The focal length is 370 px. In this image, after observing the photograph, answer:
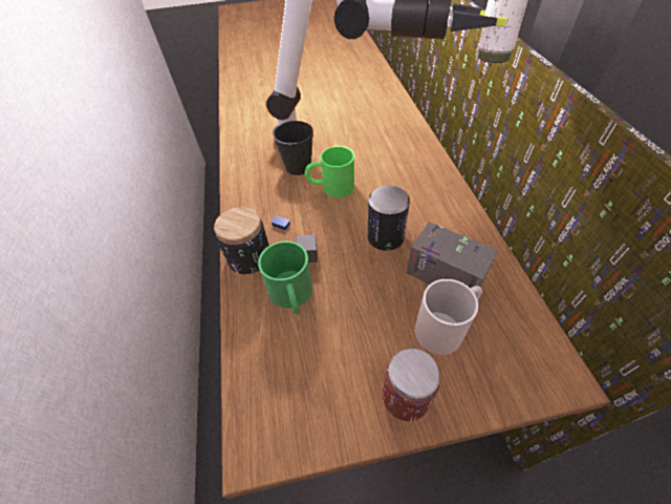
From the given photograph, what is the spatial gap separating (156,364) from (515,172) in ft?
3.628

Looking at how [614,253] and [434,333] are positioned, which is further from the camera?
[614,253]

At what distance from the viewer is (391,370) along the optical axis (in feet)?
1.527

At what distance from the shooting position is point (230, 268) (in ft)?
2.295

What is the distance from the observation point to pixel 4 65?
2.216 ft

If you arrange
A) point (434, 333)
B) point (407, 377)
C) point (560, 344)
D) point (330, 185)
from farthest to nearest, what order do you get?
point (330, 185) > point (560, 344) > point (434, 333) > point (407, 377)

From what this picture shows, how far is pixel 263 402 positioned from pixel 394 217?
14.45 inches

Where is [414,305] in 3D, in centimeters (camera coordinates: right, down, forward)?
(13.8, 9.3, 64.0)

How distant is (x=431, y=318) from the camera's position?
519mm

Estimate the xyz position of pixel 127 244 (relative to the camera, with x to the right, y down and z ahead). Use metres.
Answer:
(-0.583, -0.022, 1.024)

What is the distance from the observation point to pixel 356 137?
3.148 ft

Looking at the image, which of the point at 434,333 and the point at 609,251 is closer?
the point at 434,333

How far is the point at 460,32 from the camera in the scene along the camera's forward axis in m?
1.019

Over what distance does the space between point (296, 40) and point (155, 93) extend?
1.058 metres

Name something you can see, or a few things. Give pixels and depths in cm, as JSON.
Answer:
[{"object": "can", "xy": [387, 217], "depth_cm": 64.1}, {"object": "box", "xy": [449, 257], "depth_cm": 60.3}, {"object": "cup", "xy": [295, 151], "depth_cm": 80.8}, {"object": "jar", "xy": [241, 238], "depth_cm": 62.0}]

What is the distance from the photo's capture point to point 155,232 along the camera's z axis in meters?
1.244

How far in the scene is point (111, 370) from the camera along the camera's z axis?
2.734 ft

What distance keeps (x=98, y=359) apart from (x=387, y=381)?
0.663m
